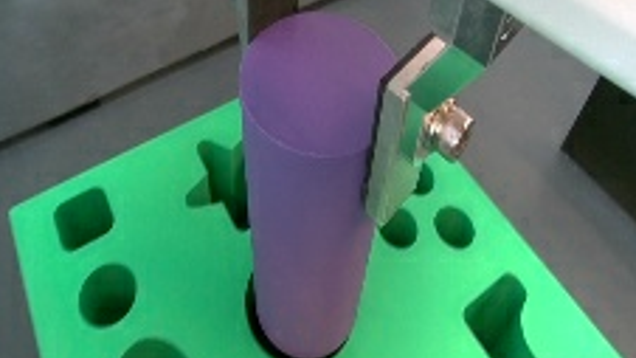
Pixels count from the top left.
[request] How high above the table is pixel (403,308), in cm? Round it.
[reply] 5 centimetres
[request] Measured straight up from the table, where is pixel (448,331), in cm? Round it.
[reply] 5 centimetres
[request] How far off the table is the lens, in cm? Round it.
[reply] 24 centimetres
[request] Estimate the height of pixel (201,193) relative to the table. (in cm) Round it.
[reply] 4 centimetres
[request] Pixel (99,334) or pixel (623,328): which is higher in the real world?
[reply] pixel (99,334)
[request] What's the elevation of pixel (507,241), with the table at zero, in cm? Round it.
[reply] 5 centimetres
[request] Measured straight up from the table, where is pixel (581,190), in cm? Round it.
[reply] 0 centimetres
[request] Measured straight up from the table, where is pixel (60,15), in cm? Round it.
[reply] 4 centimetres
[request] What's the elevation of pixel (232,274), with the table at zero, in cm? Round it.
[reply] 5 centimetres
